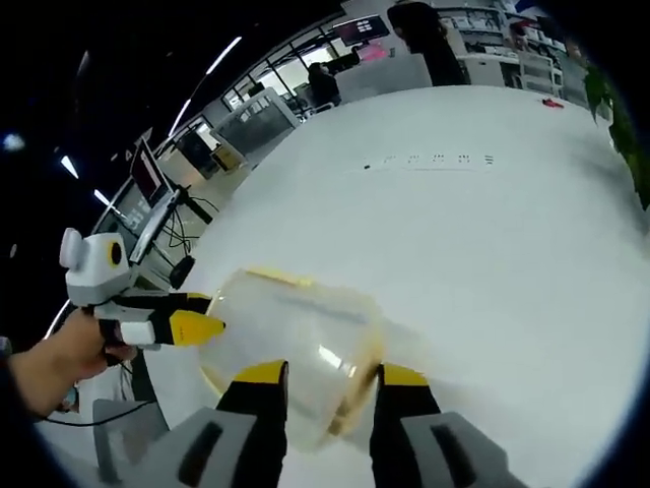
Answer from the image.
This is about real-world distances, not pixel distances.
What's the as-the-crow-flies distance from point (424, 253) to point (355, 147)? Tell me briefly.
Roughly 315 mm.
distance from camera to point (297, 163)? Tell me briefly.
I'd say 515 mm.
Quick sanity check: point (424, 253) more than 340 mm out from the camera?
no
Is point (355, 147) nearer the camera than point (442, 230), or is it the reverse? Tell me briefly.
That would be point (442, 230).
How far back from the lens is point (216, 228)? Tell me briefly.
536 mm, roughly.
